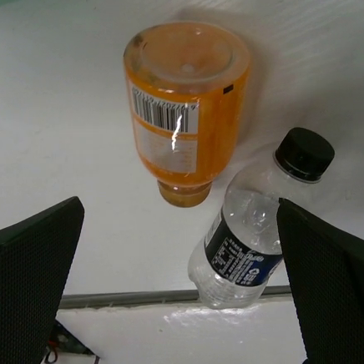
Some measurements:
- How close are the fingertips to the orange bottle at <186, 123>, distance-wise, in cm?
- ~3.9 cm
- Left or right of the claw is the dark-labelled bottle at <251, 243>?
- right
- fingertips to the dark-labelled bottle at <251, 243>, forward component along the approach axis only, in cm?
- ~1.3 cm
